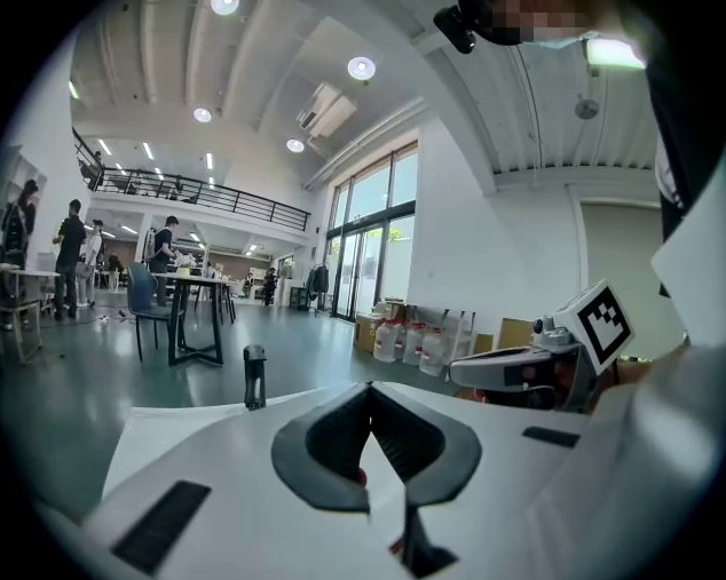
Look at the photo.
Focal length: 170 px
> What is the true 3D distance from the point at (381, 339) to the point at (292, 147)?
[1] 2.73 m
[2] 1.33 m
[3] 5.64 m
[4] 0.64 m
3
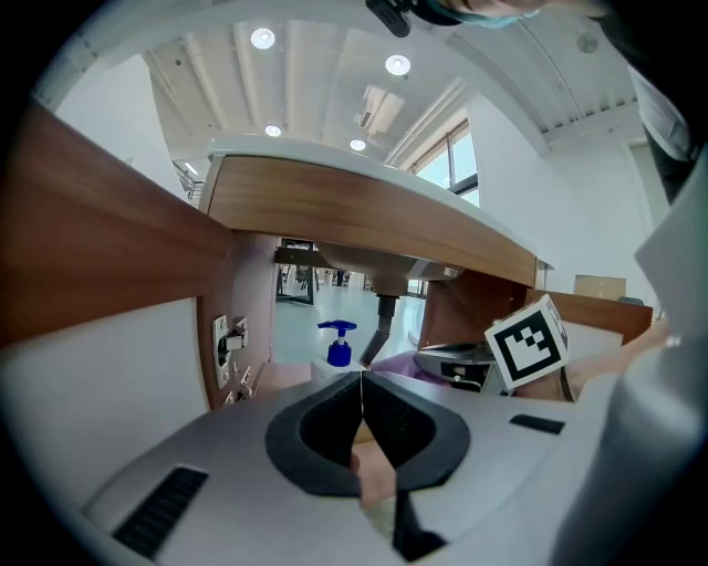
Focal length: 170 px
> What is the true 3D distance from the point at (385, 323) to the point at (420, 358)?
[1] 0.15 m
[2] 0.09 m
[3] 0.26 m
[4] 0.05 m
1
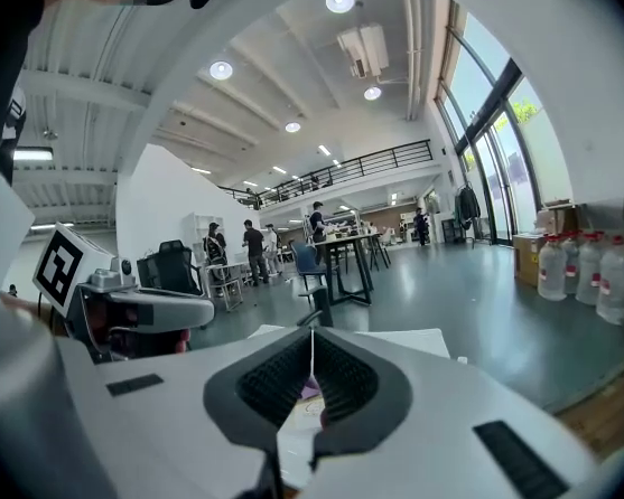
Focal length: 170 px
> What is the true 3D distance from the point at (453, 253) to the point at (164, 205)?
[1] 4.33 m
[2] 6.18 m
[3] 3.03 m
2
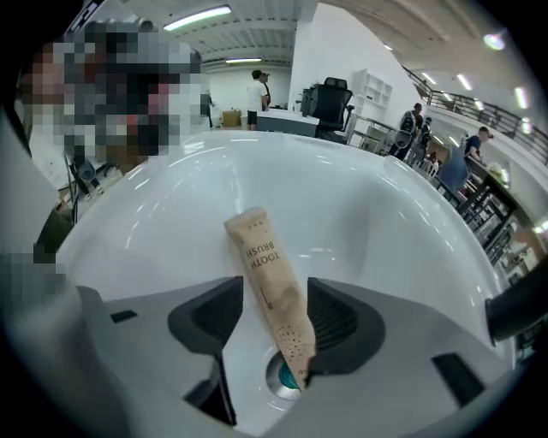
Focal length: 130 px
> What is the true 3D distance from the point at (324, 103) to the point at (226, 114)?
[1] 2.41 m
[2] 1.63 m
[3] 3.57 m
3
